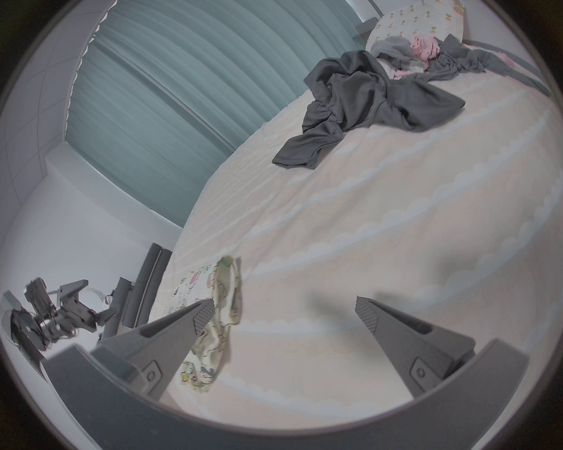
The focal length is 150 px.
**depth from camera for the surface at (183,174)
Tell me briefly.**
Roughly 61.8 in from the viewpoint.

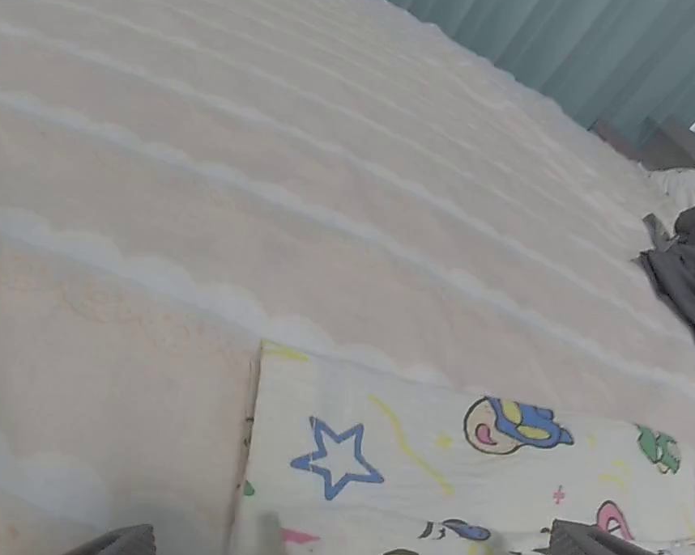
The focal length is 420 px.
**depth from camera for the surface at (55,512)
Tell me briefly.**
Roughly 3.2 in from the viewpoint.

